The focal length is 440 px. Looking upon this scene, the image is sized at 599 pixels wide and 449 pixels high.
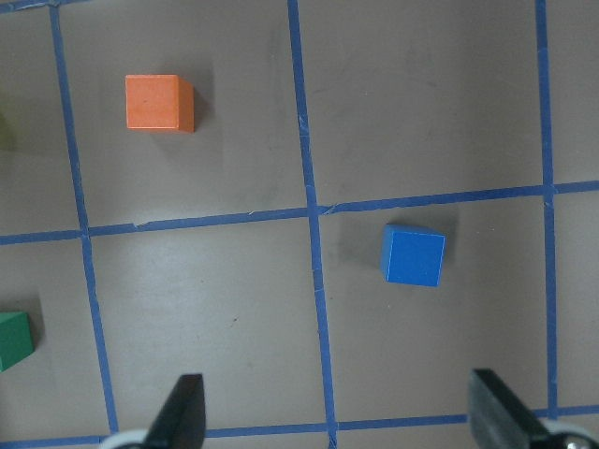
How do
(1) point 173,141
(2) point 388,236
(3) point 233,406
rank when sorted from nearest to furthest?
(2) point 388,236
(1) point 173,141
(3) point 233,406

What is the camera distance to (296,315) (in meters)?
0.464

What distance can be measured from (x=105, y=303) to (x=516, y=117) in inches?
18.41

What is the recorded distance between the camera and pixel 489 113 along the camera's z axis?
0.428 m

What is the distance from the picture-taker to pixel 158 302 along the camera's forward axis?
0.470m

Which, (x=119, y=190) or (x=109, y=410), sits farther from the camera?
(x=109, y=410)

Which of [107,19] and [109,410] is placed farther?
[109,410]

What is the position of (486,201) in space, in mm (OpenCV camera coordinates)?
(186, -23, 438)

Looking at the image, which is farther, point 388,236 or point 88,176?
point 88,176

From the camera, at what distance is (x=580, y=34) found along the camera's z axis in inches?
16.29

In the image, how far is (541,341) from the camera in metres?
0.453

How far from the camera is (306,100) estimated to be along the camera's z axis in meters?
0.436

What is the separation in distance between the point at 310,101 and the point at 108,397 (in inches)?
15.44

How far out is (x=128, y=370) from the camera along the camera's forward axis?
48.2 centimetres

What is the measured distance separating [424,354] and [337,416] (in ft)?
0.385

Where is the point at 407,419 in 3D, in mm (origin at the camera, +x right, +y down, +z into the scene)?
(115, 211, 471)

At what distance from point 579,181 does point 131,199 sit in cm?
45.6

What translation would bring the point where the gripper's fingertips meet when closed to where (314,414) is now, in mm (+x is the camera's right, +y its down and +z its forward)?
(3, 151, 316)

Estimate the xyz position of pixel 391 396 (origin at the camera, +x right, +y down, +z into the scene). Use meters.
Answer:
(0.097, 0.185, 0.469)

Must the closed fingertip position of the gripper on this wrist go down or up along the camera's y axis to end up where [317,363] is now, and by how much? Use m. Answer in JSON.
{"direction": "down", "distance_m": 0.092}

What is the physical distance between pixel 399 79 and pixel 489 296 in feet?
0.789

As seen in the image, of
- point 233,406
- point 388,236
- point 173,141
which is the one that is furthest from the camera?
point 233,406

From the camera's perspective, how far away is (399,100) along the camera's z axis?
0.431m

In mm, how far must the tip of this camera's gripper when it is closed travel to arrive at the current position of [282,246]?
299

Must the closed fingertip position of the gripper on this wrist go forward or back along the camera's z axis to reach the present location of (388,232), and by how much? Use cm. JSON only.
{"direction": "forward", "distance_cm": 26.3}

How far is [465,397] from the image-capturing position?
1.524ft

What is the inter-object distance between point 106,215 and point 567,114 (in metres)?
0.479
